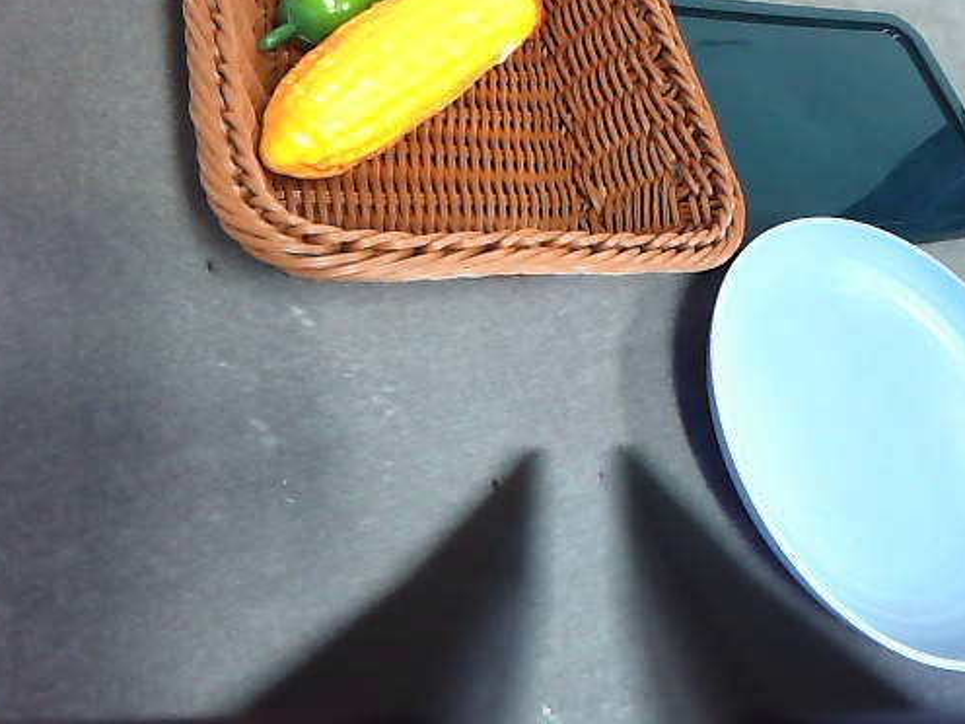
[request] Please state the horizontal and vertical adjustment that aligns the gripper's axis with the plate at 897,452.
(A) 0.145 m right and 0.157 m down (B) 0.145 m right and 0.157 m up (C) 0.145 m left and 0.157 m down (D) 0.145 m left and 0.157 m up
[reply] (A) 0.145 m right and 0.157 m down
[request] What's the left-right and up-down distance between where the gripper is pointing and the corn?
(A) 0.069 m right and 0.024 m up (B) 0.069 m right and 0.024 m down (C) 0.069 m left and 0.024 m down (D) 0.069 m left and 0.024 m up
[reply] (D) 0.069 m left and 0.024 m up
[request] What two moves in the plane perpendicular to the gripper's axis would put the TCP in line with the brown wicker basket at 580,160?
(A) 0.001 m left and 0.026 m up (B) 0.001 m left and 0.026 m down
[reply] (B) 0.001 m left and 0.026 m down
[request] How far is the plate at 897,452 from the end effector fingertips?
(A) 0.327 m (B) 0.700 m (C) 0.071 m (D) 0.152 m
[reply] (A) 0.327 m
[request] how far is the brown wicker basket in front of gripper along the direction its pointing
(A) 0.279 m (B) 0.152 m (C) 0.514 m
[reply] (A) 0.279 m
